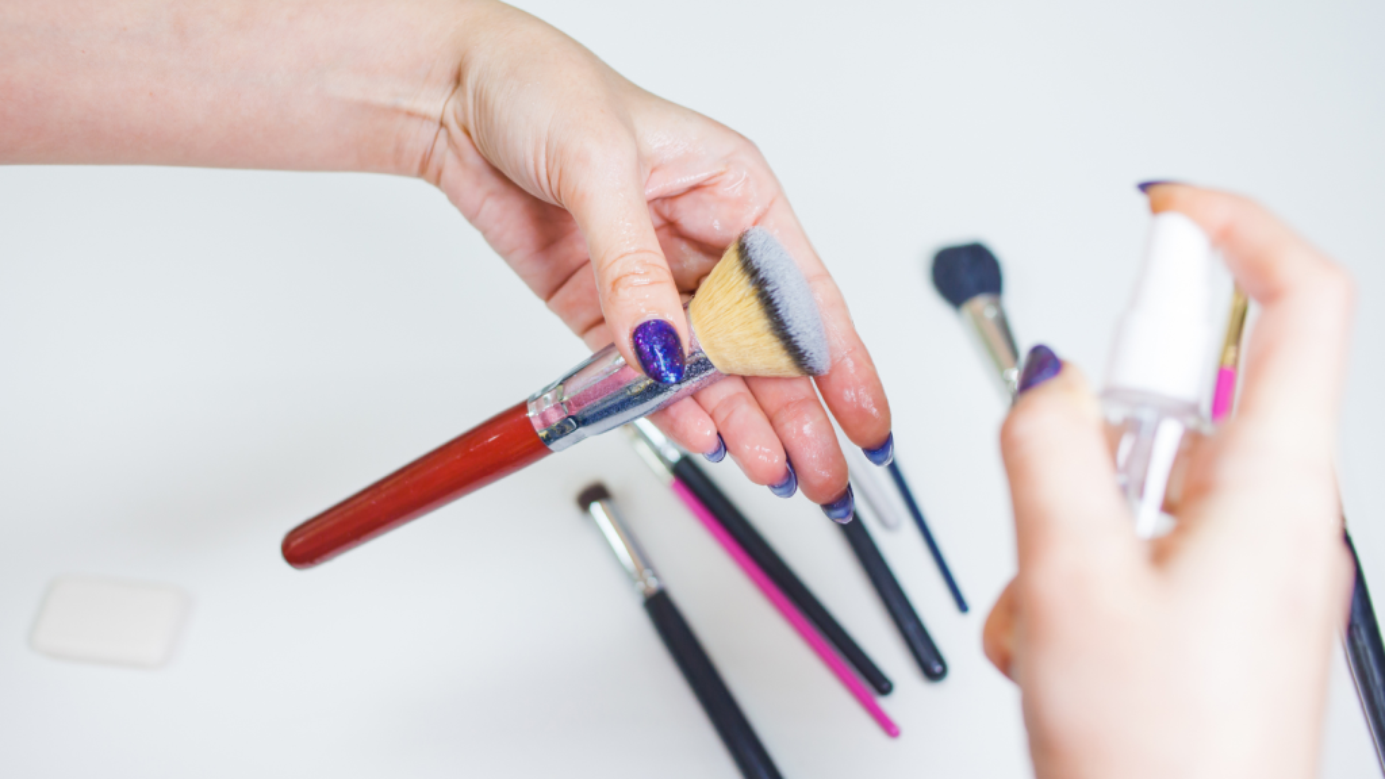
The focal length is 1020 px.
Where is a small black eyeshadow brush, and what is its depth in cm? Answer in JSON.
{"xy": [754, 545], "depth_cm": 34.2}
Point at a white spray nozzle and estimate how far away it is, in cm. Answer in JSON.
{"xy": [1167, 315], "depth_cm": 17.2}
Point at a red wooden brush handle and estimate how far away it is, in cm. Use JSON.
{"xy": [418, 487], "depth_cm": 27.7}
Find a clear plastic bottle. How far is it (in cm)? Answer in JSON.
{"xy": [1159, 368], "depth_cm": 17.1}
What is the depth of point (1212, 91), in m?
0.448
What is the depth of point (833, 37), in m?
0.464
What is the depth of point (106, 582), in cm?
35.7
